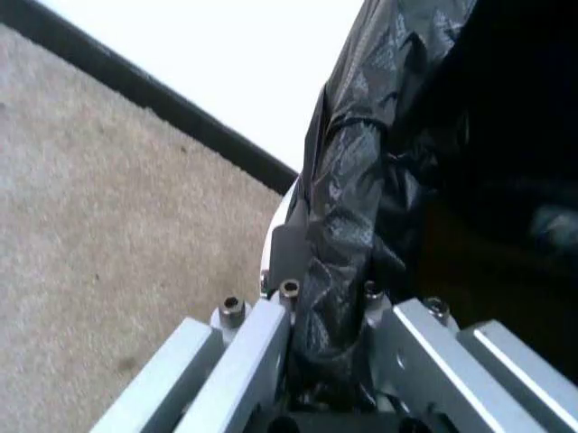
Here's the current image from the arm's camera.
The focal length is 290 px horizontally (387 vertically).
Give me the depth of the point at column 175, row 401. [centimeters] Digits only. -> 6.6
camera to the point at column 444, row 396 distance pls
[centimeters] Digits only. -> 6.6
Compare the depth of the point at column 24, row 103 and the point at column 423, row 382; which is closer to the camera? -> point at column 423, row 382
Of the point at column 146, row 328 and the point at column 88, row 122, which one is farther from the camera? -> point at column 88, row 122
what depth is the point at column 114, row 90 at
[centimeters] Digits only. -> 49.1
